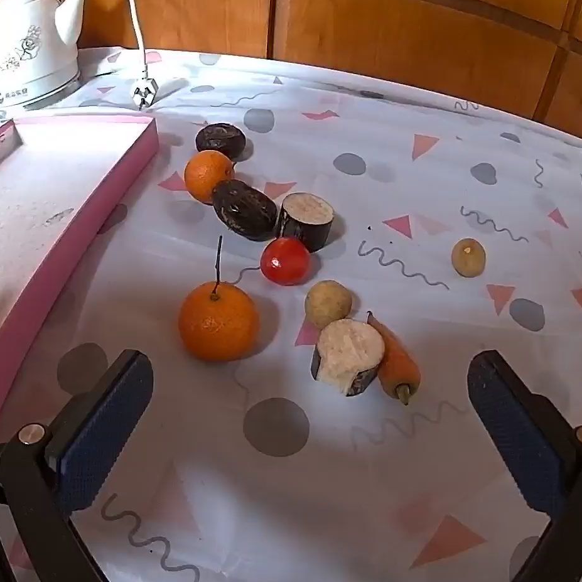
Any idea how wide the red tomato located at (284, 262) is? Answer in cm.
Around 2.9 centimetres, I'd say.
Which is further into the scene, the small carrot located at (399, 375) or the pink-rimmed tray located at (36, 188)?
The pink-rimmed tray is the more distant one.
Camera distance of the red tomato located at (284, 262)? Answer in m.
It's roughly 0.227 metres from the lens.
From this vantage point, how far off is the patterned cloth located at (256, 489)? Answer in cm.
About 14.0 centimetres.
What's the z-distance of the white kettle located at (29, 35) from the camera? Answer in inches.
Depth: 13.4 inches.
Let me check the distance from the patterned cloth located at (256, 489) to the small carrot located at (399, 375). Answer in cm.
Somewhere around 8.7 centimetres.
